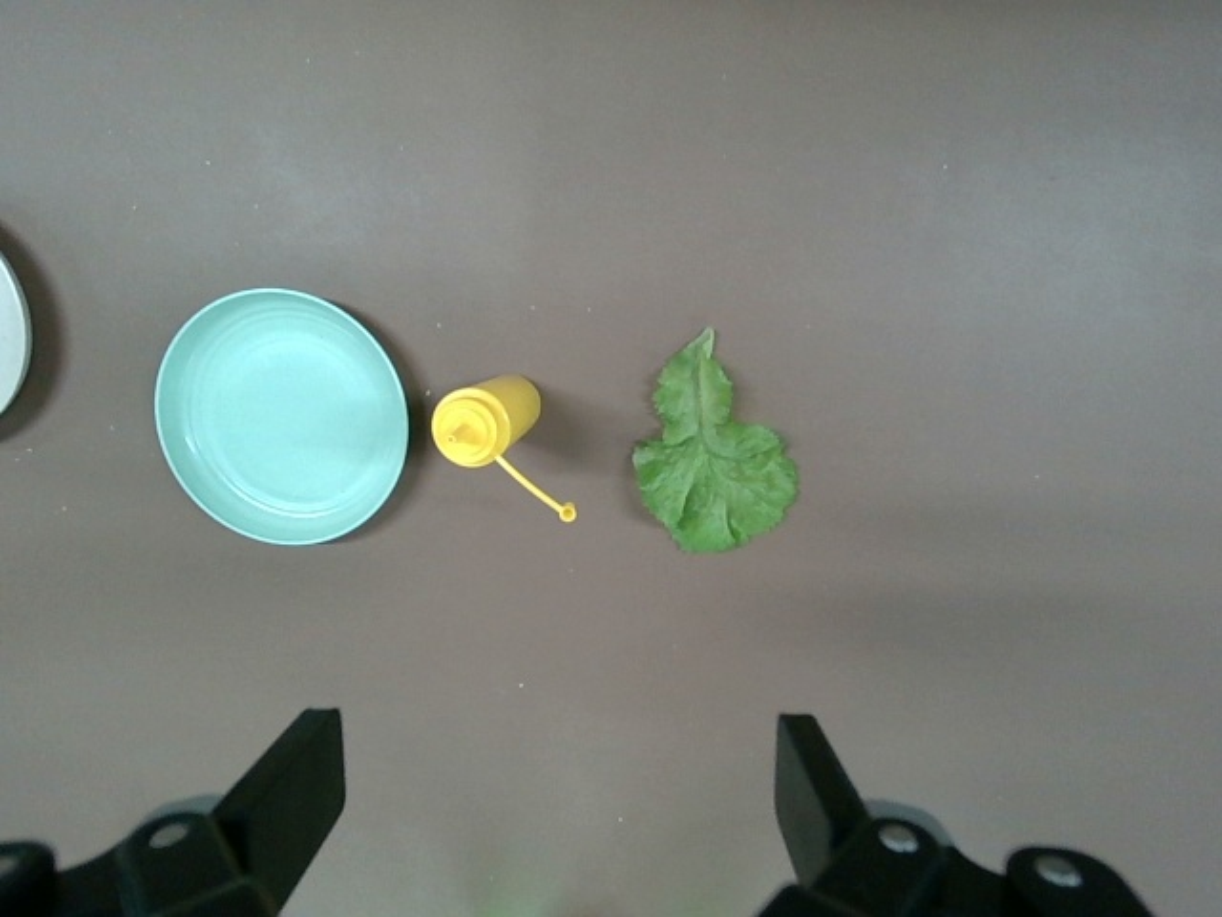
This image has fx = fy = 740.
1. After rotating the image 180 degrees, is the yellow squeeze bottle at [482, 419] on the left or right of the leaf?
Right.
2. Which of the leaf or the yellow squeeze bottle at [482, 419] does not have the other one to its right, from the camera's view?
The leaf.
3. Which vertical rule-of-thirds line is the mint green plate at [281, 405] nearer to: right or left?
Left.
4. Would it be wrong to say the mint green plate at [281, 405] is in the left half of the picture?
No.
